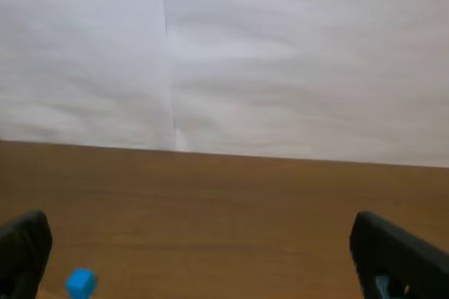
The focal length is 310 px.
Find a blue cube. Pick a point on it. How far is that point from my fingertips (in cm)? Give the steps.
Where the fingertips would meet: pixel (200, 226), depth ≈ 9.9 cm
Blue cube: pixel (81, 283), depth ≈ 40.9 cm
Forward = object depth − fingertip depth = 40.9 − 9.9 = 31.0 cm
Right of the fingertips ≈ -15.5 cm
Down from the fingertips ≈ 17.1 cm
Total distance = √(forward² + right² + down²) = √(31.0² + (-15.5)² + 17.1²) = 38.6 cm
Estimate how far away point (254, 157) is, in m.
0.708
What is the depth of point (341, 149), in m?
0.659
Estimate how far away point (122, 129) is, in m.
0.763
